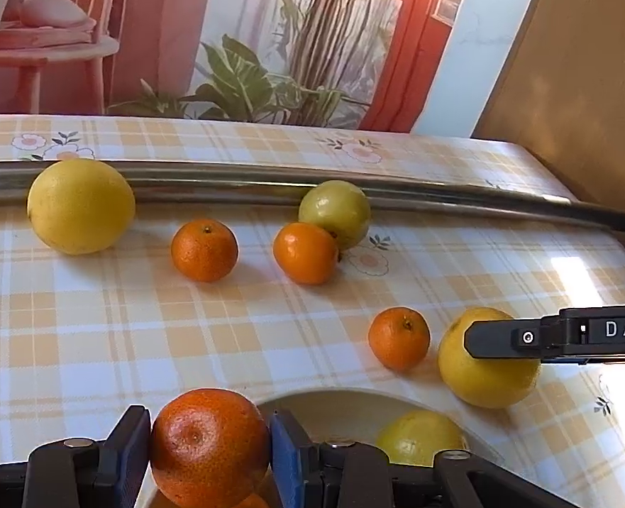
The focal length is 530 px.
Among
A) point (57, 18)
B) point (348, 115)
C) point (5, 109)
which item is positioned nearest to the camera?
point (57, 18)

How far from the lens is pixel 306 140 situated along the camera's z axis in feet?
1.609

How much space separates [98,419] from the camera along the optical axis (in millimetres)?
215

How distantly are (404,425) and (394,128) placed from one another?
28.65 inches

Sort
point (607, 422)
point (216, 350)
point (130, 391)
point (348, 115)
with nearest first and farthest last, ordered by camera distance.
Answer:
point (130, 391) < point (216, 350) < point (607, 422) < point (348, 115)

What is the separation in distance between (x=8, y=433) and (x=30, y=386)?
27mm

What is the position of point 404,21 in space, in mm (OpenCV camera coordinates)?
(153, -352, 753)

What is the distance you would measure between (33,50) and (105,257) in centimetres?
48.6

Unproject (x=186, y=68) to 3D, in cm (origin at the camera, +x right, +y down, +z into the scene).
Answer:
(-17.2, -26.9, 71.6)

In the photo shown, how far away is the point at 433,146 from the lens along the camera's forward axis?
580mm

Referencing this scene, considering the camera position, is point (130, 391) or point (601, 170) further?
point (601, 170)

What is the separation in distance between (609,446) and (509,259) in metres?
0.183

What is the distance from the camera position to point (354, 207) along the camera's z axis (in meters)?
0.342

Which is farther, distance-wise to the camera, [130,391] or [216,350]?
[216,350]

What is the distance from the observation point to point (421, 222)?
434 mm

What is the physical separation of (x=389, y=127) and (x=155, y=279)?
2.160 feet

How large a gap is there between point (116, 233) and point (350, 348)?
147 millimetres

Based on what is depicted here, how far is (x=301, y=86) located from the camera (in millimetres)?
781

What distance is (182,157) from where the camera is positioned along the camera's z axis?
0.401 m

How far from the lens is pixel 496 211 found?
470mm

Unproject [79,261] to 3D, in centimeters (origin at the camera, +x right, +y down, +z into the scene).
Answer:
(-13.1, 0.3, 28.2)

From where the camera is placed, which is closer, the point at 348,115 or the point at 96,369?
the point at 96,369

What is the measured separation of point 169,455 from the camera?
13.3 cm
